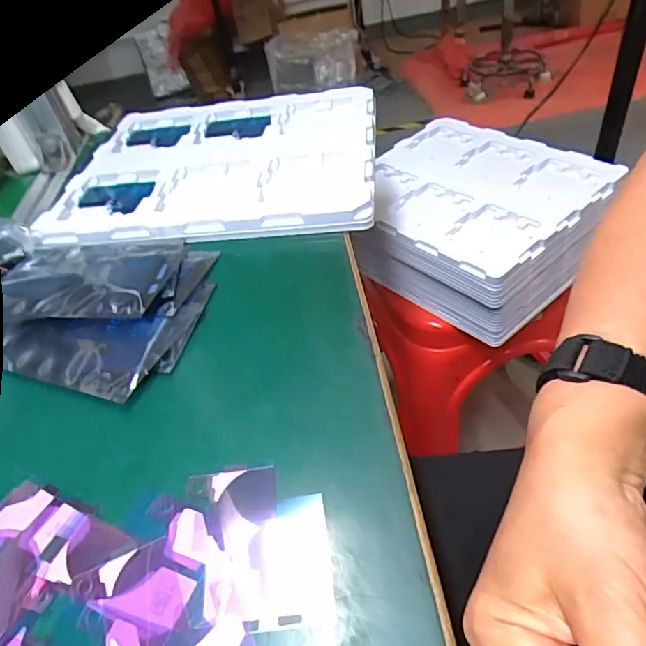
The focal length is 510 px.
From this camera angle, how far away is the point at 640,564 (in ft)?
0.584

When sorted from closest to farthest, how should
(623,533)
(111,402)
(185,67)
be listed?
(623,533)
(111,402)
(185,67)

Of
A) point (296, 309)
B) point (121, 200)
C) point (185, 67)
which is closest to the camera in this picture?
point (296, 309)

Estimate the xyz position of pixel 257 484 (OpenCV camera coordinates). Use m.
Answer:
(-0.035, 0.087, 0.276)

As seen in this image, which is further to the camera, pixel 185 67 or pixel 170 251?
pixel 185 67

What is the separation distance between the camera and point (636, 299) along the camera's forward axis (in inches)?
10.14

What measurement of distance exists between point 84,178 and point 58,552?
404 millimetres

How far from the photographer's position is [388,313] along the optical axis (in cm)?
76.9

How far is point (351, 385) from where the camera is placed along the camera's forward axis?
1.044 ft

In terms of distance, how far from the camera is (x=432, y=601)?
22.3 centimetres

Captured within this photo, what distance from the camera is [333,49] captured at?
7.098ft

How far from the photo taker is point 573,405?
0.747 feet

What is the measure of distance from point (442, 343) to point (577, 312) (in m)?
0.445

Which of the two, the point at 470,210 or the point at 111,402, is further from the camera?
the point at 470,210

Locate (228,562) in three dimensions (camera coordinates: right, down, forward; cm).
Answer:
(-4.5, 11.5, 24.6)

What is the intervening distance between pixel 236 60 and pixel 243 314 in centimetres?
247.7

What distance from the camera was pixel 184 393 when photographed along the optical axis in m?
0.328

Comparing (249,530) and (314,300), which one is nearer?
(249,530)

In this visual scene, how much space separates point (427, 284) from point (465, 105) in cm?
178.4

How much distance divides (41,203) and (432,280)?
1.622ft

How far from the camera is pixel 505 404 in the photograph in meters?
1.100

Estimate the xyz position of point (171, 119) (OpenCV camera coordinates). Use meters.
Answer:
(-0.190, -0.254, 0.641)

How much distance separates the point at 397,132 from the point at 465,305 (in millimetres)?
1793
